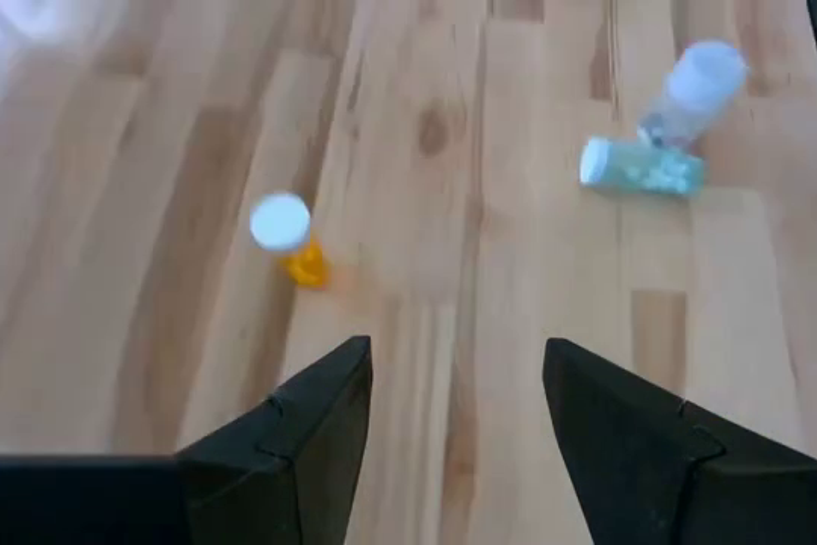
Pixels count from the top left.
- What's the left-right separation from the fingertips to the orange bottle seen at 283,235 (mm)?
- Left: 71 mm
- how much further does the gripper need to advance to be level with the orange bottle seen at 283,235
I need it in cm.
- 10.9 cm
